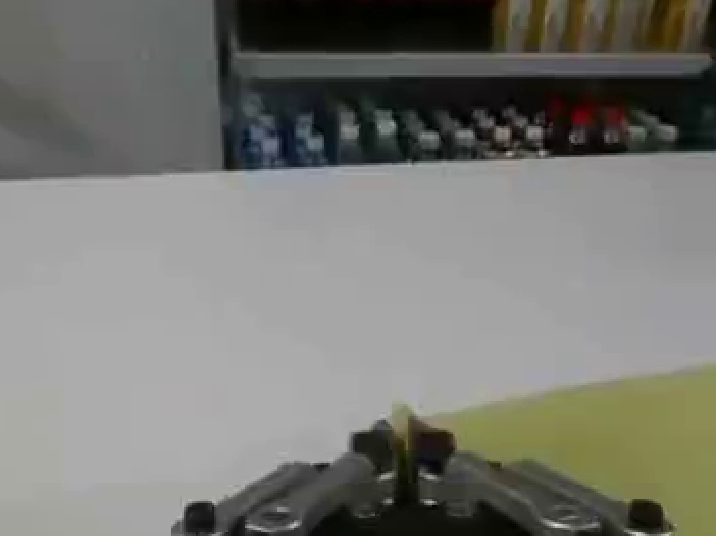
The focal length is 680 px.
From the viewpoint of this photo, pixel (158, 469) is 21.3 cm away.
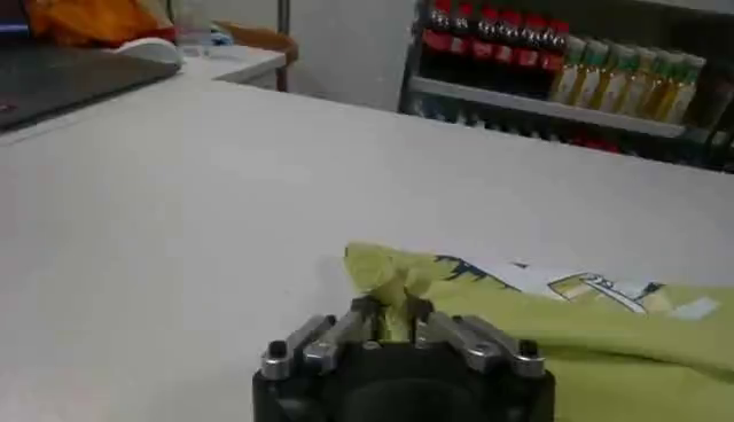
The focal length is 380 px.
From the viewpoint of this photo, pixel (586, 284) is 27.4 cm away.
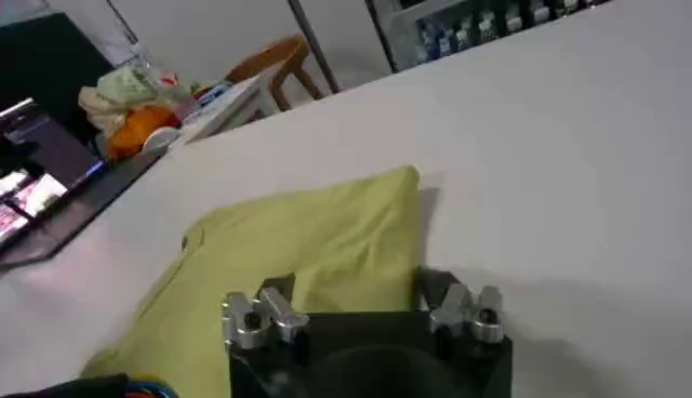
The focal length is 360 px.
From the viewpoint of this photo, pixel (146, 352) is 30.2 cm away.
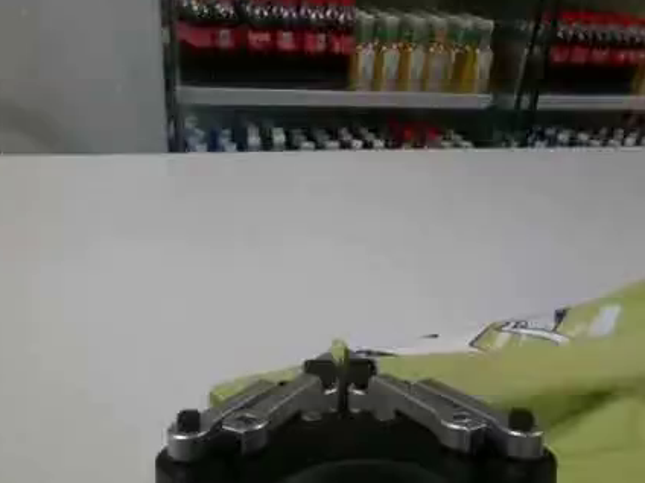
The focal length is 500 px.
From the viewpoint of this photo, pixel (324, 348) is 29.1 cm away.
